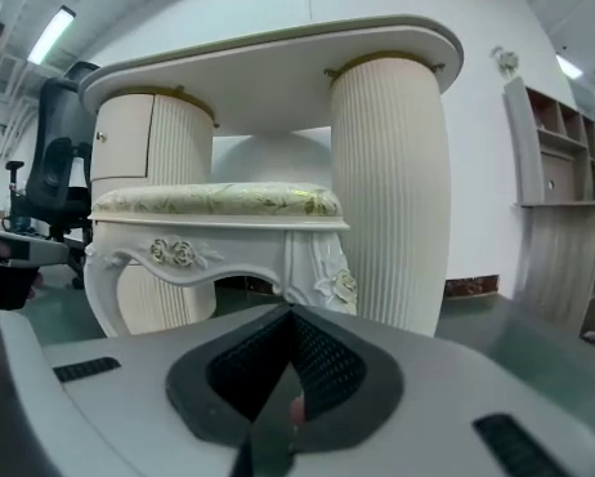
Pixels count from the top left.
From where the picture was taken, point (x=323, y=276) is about 6 inches away.
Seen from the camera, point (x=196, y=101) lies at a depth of 16 inches.
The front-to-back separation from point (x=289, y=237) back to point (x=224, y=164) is 25 inches.
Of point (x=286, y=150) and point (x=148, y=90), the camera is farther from point (x=286, y=150).
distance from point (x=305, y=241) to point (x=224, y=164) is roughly 32 inches
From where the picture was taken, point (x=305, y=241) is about 6 inches away.
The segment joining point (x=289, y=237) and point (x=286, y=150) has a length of 28 inches.
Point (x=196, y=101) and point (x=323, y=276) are 22 inches apart.
